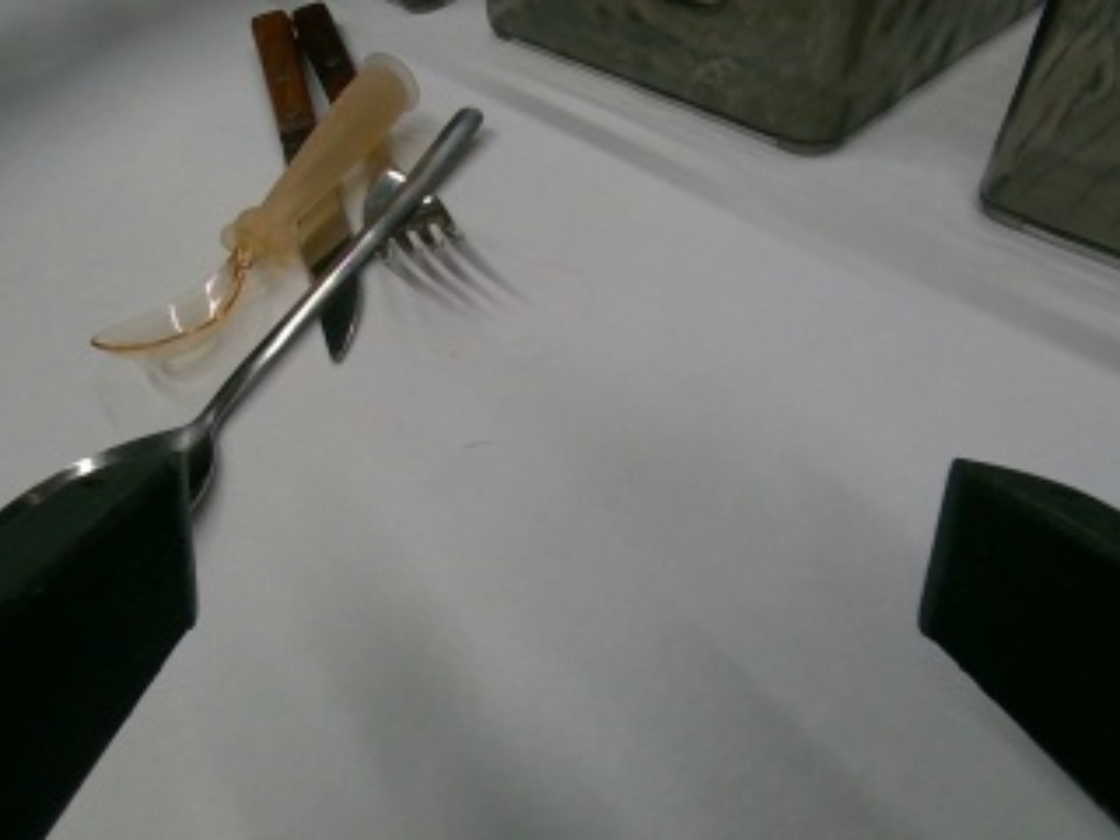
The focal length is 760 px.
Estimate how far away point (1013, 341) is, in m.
0.157
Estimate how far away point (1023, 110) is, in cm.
16.6
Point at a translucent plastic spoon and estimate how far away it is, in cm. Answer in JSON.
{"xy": [260, 236], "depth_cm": 20.6}
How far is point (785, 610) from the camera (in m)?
0.129
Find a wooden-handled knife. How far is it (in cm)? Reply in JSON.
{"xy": [327, 225], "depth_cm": 21.7}
